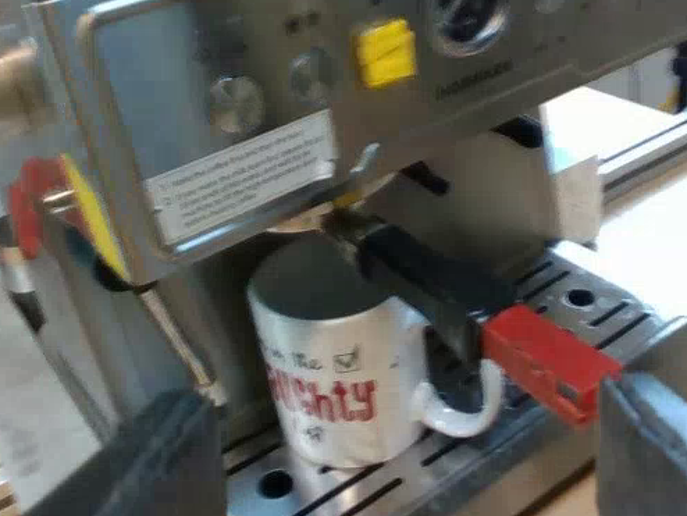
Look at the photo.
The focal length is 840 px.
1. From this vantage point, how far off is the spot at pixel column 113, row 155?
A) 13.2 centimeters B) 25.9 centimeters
B
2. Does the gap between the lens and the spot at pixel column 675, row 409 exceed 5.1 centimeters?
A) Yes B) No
A
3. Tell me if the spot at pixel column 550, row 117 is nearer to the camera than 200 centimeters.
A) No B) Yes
B
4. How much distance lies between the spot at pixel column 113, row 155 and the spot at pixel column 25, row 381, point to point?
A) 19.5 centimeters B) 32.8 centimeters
B
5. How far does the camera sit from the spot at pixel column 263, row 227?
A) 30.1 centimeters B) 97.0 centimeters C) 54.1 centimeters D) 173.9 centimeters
A
